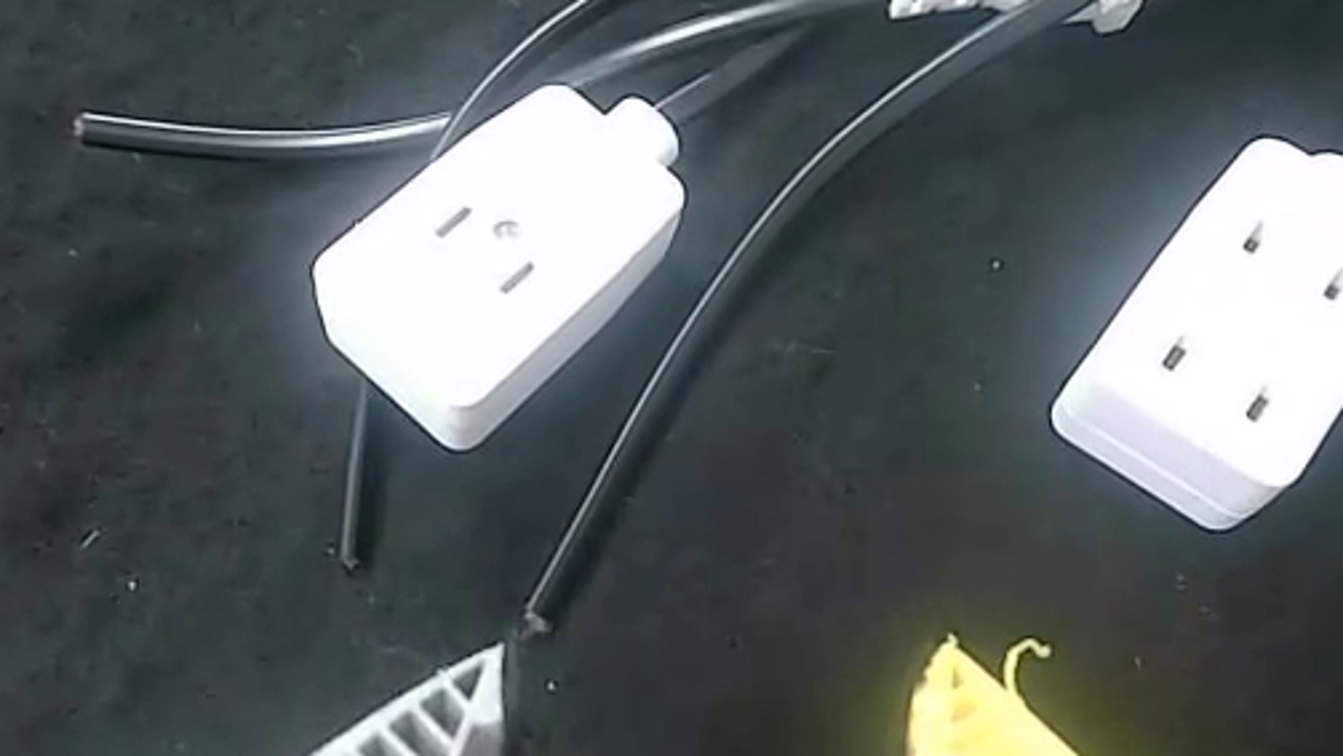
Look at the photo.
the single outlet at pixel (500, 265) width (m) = 0.032
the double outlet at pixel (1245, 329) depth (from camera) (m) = 0.155
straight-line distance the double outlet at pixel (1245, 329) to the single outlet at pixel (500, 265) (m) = 0.097
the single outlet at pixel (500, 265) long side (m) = 0.057
